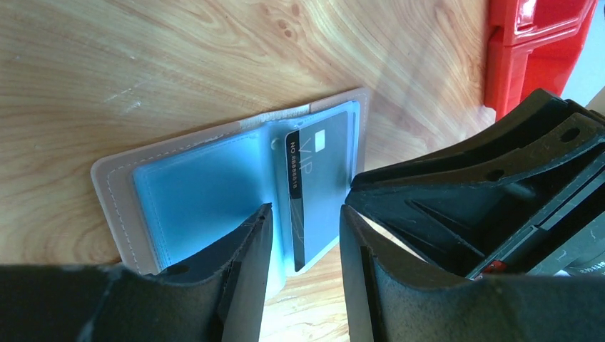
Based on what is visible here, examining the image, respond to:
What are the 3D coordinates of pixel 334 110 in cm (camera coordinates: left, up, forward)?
(-1.5, 3.7, 17.7)

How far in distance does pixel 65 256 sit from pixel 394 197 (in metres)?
0.151

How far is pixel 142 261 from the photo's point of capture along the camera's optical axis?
0.406 feet

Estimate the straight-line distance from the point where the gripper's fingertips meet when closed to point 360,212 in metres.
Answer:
0.056

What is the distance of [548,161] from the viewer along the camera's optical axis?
0.430 ft

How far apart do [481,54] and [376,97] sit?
22.5 cm

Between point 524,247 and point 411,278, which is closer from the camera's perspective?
point 411,278

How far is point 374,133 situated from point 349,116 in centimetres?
4.8

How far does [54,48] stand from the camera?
8.6 cm

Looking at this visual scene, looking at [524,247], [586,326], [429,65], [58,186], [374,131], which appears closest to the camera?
[586,326]

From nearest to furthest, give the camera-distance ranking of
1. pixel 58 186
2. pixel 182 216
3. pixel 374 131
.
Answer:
pixel 58 186
pixel 182 216
pixel 374 131

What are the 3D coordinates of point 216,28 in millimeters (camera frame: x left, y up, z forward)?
(35, 57, 119)

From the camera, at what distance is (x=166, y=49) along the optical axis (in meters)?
0.108

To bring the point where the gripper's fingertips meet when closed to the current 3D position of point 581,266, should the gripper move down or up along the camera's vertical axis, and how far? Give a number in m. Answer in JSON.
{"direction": "down", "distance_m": 0.028}

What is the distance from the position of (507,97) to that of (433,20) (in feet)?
0.624

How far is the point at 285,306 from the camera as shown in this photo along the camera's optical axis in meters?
0.209

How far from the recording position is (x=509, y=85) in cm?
35.8

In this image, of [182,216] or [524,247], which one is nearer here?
[182,216]

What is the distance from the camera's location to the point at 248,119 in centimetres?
14.1

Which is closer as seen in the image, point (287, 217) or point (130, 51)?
point (130, 51)

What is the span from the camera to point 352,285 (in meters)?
0.104

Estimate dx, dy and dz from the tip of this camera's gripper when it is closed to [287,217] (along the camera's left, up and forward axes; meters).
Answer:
(0.010, -0.006, 0.019)

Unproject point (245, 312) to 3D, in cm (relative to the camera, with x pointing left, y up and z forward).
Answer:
(1.7, -3.7, 8.2)

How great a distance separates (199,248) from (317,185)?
7.0 cm

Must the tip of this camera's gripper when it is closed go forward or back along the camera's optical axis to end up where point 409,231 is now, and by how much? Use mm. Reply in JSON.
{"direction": "forward", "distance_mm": 33}

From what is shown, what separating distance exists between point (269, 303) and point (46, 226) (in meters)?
0.132

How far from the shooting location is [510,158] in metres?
0.148
